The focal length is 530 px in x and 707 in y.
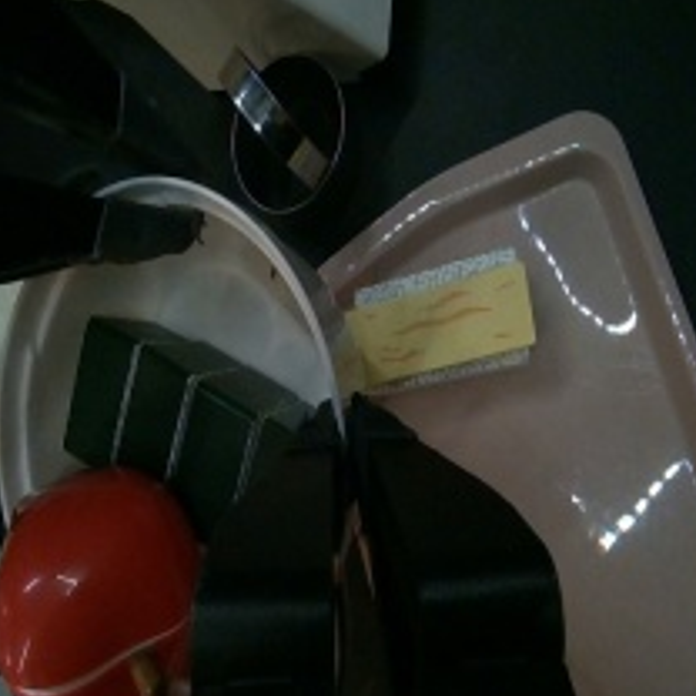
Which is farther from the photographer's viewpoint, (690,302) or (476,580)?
(690,302)

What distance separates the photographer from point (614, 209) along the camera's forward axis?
23.3 cm

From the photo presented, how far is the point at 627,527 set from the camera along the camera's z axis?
0.747 ft

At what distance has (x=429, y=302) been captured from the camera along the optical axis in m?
0.22

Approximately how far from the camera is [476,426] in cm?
25.0

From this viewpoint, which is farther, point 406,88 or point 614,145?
point 406,88

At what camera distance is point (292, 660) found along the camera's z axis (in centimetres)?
7.0

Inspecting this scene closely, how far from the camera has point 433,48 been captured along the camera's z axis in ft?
0.88

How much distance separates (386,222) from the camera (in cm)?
25.5

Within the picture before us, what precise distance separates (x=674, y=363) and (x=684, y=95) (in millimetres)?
88

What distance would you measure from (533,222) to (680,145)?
6.3cm

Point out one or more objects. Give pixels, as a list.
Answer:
- apple (98, 593)

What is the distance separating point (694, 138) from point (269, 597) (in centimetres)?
24.2

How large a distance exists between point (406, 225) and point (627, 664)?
0.17 metres

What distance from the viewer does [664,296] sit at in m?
0.22

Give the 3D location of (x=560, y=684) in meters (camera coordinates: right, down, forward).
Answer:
(0.028, 0.034, 0.071)

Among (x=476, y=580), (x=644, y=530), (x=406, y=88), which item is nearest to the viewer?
(x=476, y=580)

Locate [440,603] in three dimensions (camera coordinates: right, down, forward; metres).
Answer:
(0.012, 0.026, 0.072)
